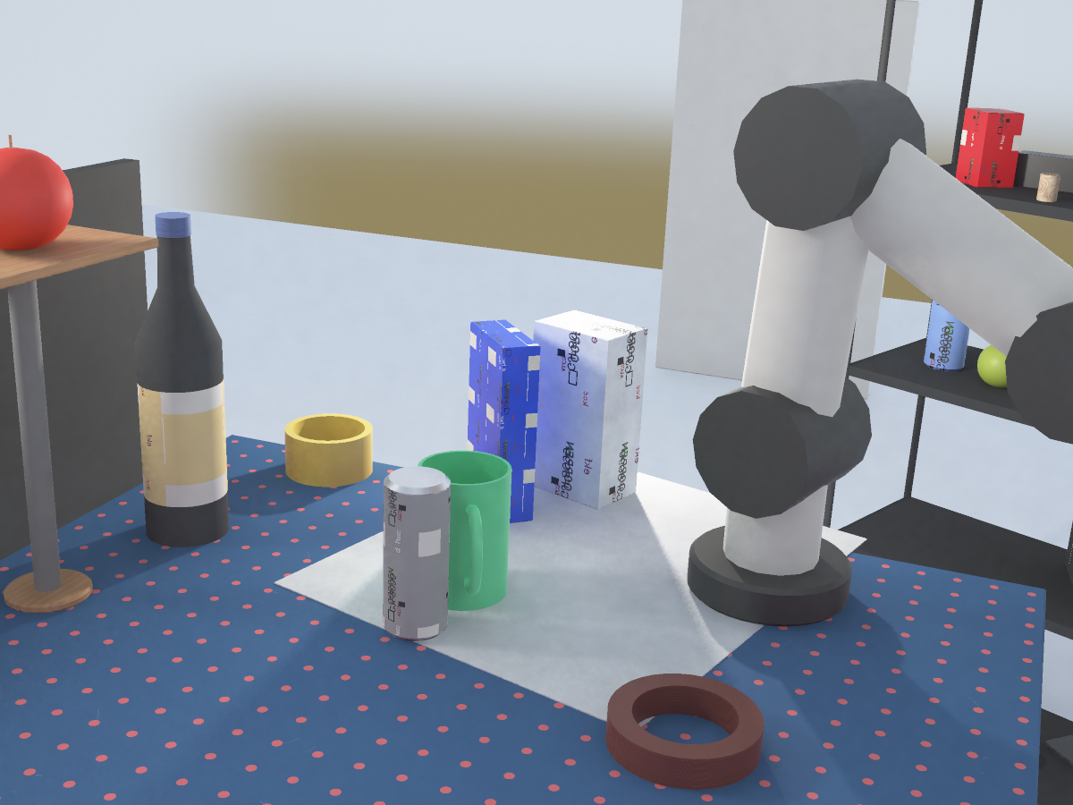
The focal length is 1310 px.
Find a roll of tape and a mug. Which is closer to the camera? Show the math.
Roll of tape: pixel (328, 455), depth ≈ 134.7 cm
Mug: pixel (477, 526), depth ≈ 105.8 cm
Depths: 105.8 < 134.7
Answer: mug
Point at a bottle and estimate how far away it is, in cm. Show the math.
Pixel: (181, 402)
Endpoints: (173, 212), (186, 547)
Size in pixels = √((186 - 173)² + (547 - 212)²) = 335 px
Physical size ≈ 30.7 cm
Distance from the camera = focal length × physical size / size in pixels = 1310 × 30.7 / 335 = 120.1 cm
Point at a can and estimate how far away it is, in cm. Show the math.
Pixel: (416, 553)
Endpoints: (415, 640), (417, 466)
Size in pixels = √((417 - 415)² + (640 - 466)²) = 174 px
Physical size ≈ 14.1 cm
Distance from the camera = focal length × physical size / size in pixels = 1310 × 14.1 / 174 = 106.2 cm
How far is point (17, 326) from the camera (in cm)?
102.5
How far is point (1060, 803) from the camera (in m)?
2.15
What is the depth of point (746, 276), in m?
4.20
